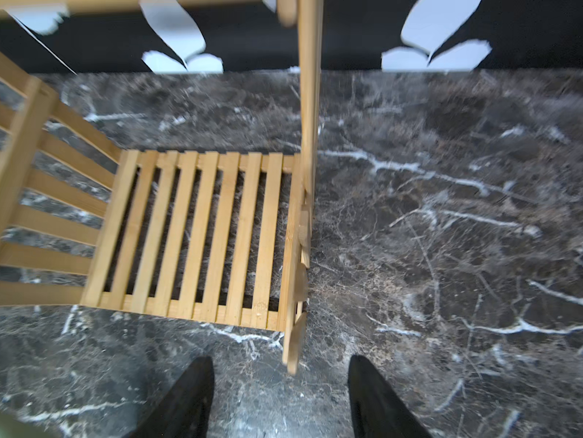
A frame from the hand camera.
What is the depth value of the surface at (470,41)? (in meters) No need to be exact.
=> 0.34 m
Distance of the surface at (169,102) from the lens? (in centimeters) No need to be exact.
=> 39 cm
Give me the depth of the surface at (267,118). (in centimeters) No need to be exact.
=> 37 cm
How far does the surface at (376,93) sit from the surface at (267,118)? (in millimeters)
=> 162 mm
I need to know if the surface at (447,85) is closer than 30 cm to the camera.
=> nope
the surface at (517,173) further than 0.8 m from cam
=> nope
